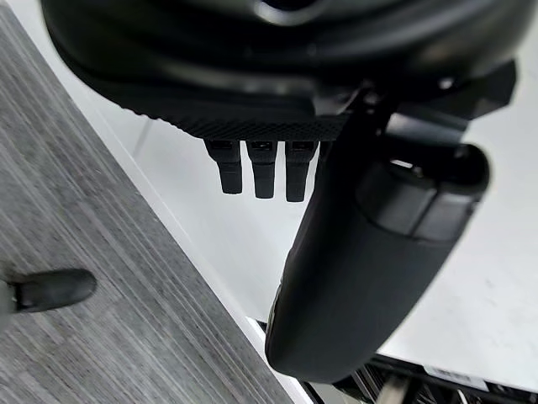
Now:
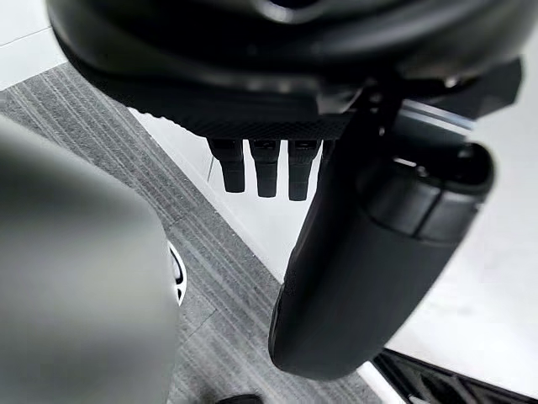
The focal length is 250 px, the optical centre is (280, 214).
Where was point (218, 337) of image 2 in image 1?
[121, 326]
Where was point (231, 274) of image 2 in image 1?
[147, 261]
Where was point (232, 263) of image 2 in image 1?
[149, 249]
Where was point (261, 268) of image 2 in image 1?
[183, 257]
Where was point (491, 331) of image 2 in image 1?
hidden
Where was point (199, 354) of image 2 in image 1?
[96, 345]
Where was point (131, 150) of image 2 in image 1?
[43, 108]
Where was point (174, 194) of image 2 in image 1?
[89, 165]
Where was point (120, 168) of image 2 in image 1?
[25, 126]
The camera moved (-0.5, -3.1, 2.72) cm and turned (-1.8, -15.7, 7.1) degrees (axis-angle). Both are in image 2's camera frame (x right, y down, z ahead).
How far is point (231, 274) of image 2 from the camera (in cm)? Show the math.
Same point in image 1: (147, 261)
Lens distortion: small
Without the rotation = (147, 261) rotated by (1.8, 15.7, -7.1) degrees = (231, 259)
Parallax in y = 259 - 274 = -15 px
Pixels from centre = 259 - 214 = 45 px
Depth = (focal length · move down - pixels from centre · move ahead) / parallax = (250 · (-3.1) - 45 · 2.72) / (-15) = (-775 - 122.4) / (-15) = -897.4 / (-15) = 59.8 cm
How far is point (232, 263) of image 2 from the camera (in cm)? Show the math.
Same point in image 1: (149, 249)
Lens distortion: small
Without the rotation = (149, 249) rotated by (1.8, 15.7, -7.1) degrees = (231, 249)
Parallax in y = 249 - 263 = -14 px
Pixels from centre = 249 - 214 = 35 px
Depth = (focal length · move down - pixels from centre · move ahead) / parallax = (250 · (-3.1) - 35 · 2.72) / (-14) = (-775 - 95.2) / (-14) = -870.2 / (-14) = 62.2 cm
